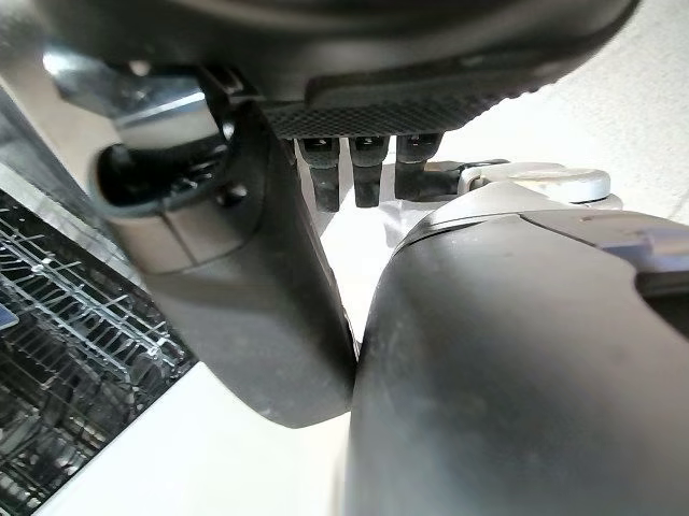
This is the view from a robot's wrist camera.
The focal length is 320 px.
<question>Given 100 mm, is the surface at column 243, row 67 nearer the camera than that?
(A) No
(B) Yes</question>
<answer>B</answer>
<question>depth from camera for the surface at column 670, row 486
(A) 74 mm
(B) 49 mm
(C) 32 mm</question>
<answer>C</answer>
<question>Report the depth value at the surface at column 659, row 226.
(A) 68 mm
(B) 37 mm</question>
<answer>A</answer>
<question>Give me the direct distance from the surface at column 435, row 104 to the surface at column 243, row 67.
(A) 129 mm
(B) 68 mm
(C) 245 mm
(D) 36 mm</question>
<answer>D</answer>
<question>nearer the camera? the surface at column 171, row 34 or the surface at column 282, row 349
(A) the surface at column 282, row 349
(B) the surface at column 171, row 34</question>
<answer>B</answer>
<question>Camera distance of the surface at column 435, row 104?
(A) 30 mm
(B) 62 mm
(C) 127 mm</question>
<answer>B</answer>
